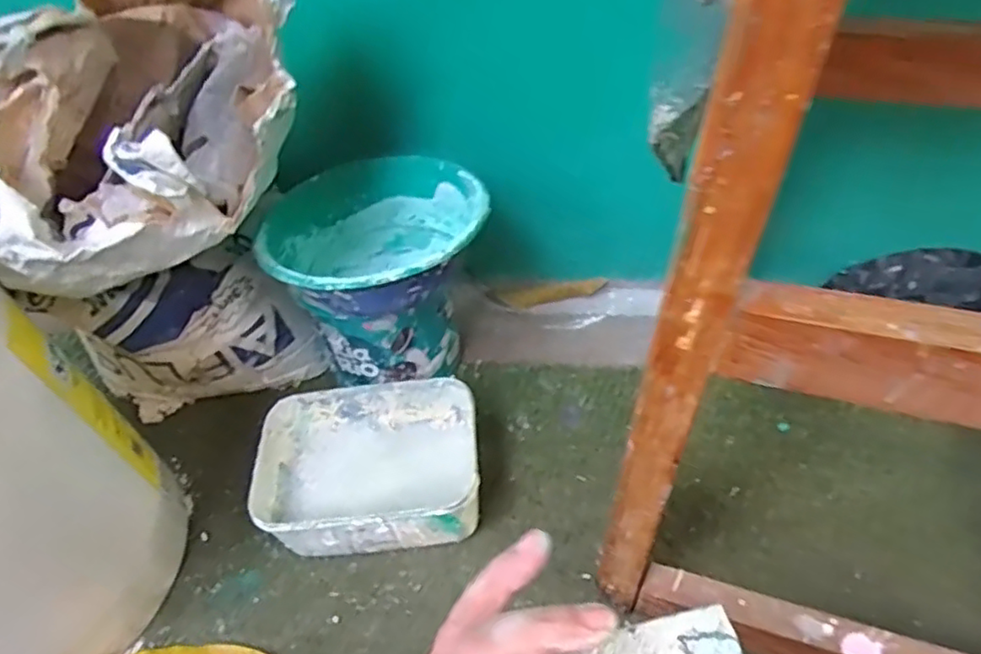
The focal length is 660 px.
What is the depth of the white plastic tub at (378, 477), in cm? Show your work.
Endpoints: (251, 474), (480, 476)
Actual span ≈ 21.5 cm
Span in the image = sqrt((480 - 251)^2 + (476 - 474)^2) = 229 px
Depth = focal length * actual span / span in the image = 660 * 21.5 / 229 = 62.0 cm
